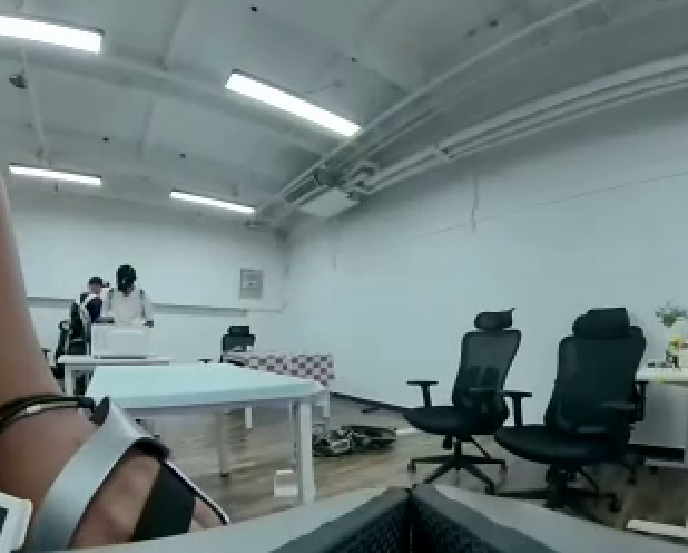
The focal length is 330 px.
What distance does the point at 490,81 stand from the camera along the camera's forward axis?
2878 mm

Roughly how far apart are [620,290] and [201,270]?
5.712 m

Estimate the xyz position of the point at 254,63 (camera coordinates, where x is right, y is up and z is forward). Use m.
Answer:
(-0.952, 2.140, 3.200)

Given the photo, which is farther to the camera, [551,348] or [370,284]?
[370,284]

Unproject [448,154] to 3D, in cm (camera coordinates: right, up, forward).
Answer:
(97.2, 119.8, 308.0)

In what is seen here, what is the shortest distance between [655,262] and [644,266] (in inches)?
3.52

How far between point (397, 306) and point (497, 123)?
231.1 cm

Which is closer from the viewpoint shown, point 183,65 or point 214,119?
point 183,65

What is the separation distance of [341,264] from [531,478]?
394.1 cm

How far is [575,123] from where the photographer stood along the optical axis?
8.011 feet

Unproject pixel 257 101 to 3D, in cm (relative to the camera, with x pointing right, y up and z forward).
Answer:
(-97.0, 187.5, 351.2)

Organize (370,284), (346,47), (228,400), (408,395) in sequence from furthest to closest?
1. (370,284)
2. (408,395)
3. (346,47)
4. (228,400)

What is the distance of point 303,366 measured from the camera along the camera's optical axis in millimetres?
3487

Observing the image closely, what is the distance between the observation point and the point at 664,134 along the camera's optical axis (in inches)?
70.40

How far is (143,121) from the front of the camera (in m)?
3.866

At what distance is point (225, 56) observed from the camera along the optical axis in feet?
10.176

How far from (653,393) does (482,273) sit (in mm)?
1860

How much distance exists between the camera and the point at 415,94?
272.2 centimetres

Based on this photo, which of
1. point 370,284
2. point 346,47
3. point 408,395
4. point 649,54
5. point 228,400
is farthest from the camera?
point 370,284

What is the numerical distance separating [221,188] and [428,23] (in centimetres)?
371.8

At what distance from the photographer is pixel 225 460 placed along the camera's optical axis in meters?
2.102

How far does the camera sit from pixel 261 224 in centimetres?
621.1

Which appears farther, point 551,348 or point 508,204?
point 508,204
